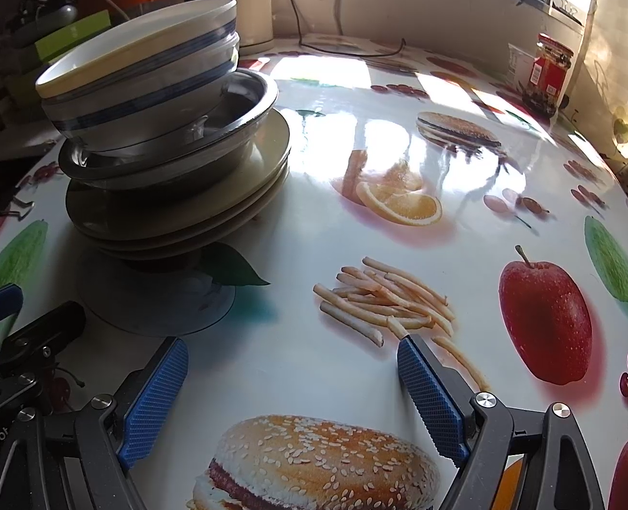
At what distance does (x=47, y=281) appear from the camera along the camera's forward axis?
131 millimetres

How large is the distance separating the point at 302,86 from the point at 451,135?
0.543 ft

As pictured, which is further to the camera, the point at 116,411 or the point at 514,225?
the point at 514,225

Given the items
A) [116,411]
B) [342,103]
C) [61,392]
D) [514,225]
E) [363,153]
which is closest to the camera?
[116,411]

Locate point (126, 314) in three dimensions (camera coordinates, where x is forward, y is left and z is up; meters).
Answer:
(0.125, 0.093, -0.030)

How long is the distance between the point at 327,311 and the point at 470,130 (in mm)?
244

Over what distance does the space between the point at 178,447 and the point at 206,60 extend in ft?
0.52

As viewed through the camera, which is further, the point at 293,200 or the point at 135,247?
the point at 293,200

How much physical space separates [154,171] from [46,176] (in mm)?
236

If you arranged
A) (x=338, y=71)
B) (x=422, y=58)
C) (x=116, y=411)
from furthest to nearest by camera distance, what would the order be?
(x=422, y=58) > (x=338, y=71) > (x=116, y=411)

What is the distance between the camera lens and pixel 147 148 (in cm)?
11.4

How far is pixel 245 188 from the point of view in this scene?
0.429 feet

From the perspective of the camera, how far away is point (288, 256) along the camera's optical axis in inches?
5.84

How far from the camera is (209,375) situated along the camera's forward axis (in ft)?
0.36

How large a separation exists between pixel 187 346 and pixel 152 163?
7.7cm

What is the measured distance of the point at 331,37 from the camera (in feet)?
1.60

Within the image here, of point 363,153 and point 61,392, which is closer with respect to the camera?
point 61,392

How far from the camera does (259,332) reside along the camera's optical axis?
4.88 inches

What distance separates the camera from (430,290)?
139 mm

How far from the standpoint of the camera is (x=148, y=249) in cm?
12.7

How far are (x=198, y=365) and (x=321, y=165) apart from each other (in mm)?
146

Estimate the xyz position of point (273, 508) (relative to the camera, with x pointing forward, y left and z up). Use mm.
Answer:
(78, 12, -92)

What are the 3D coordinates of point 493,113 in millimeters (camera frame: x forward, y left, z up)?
(292, -230, 176)
